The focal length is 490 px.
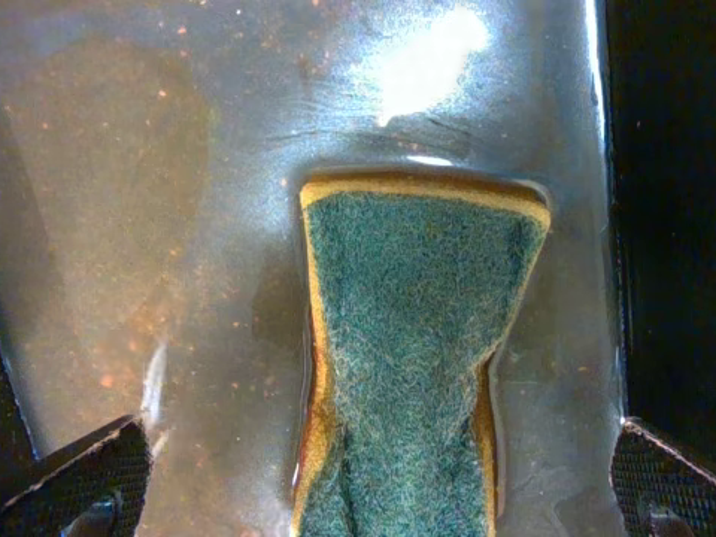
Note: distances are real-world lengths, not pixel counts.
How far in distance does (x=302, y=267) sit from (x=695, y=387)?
9.8 centimetres

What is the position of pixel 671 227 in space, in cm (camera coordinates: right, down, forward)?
(6.9, -0.9, 10.3)

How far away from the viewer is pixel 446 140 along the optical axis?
0.392 feet

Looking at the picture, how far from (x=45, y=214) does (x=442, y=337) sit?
0.112 metres

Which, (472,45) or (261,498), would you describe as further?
(261,498)

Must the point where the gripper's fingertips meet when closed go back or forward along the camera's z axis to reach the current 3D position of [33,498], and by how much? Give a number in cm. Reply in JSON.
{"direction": "back", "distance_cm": 2.8}

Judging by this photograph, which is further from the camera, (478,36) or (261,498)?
(261,498)

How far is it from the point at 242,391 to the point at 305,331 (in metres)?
0.027

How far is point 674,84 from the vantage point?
96mm

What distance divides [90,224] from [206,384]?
0.179 ft

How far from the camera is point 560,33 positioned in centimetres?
11.1

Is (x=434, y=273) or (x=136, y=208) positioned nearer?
(x=434, y=273)

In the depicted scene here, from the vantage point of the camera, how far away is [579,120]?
115 mm

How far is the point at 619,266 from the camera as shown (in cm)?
12.1

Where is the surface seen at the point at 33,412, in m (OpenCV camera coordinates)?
(-0.098, 0.043, 0.149)

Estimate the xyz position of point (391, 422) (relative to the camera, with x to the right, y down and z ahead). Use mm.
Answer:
(8, 35, 111)

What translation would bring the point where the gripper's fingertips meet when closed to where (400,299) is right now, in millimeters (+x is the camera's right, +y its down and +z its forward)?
(5, -28, 5)

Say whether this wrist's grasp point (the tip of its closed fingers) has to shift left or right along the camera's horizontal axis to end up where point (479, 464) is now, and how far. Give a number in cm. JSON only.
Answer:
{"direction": "right", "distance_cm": 2.5}

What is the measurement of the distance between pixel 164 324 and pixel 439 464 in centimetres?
8.4

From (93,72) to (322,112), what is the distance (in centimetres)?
6.0

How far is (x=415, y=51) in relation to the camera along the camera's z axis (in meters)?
0.116

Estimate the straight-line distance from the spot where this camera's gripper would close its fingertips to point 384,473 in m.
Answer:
0.024

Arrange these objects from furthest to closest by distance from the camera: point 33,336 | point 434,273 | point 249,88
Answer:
point 33,336, point 249,88, point 434,273

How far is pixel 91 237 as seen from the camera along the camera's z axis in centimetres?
13.5

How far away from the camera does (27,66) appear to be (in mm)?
126

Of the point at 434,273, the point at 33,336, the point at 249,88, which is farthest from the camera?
the point at 33,336

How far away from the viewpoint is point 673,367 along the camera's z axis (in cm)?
11.0
